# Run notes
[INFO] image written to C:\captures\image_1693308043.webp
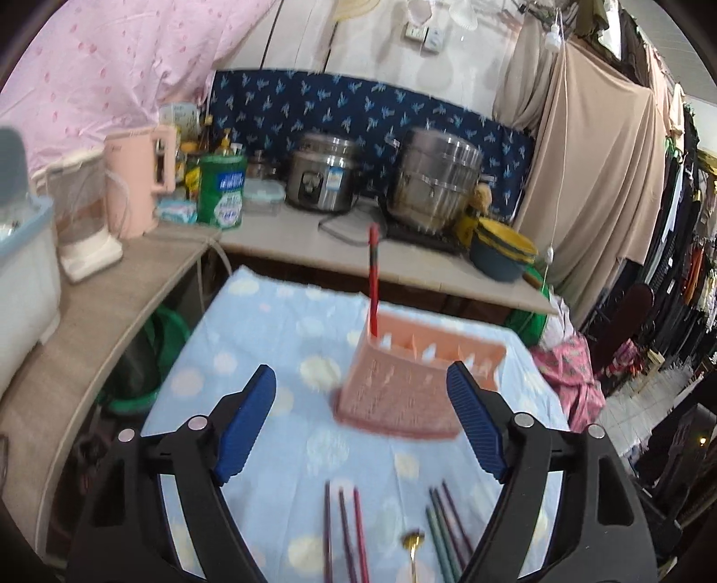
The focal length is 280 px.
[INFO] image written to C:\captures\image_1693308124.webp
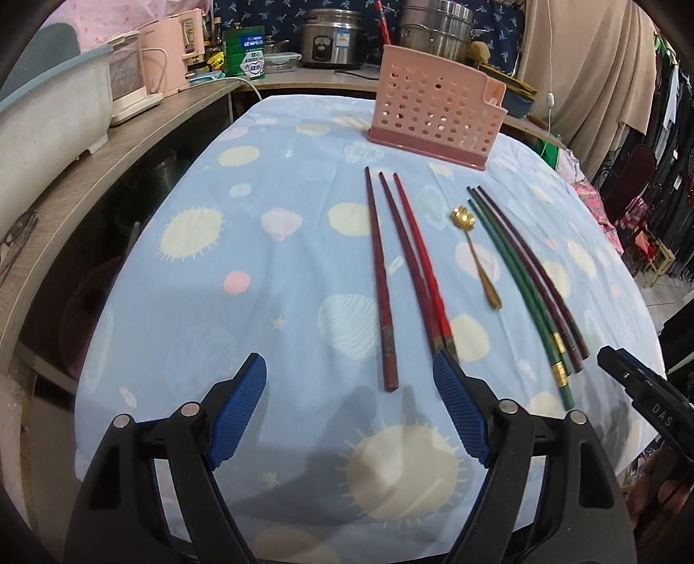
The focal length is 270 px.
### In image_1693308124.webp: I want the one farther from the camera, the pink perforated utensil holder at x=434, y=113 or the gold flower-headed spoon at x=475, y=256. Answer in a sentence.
The pink perforated utensil holder sits farther back.

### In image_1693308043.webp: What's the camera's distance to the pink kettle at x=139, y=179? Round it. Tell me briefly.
16 inches from the camera.

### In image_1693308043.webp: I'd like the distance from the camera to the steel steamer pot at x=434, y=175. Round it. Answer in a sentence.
It's roughly 29 inches from the lens.

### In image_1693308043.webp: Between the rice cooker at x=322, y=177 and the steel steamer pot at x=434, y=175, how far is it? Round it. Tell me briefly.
Around 13 inches.

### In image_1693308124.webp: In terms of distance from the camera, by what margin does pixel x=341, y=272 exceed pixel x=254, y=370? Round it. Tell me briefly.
3 inches behind.

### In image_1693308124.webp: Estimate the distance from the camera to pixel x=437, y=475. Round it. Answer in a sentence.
I'd say 4 inches.

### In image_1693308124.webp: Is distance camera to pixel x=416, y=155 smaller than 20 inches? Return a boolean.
true

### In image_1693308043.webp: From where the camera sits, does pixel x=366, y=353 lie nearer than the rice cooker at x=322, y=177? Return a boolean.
true

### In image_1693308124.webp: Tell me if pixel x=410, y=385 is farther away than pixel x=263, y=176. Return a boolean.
false

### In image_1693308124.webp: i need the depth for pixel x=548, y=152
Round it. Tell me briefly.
29 inches from the camera.

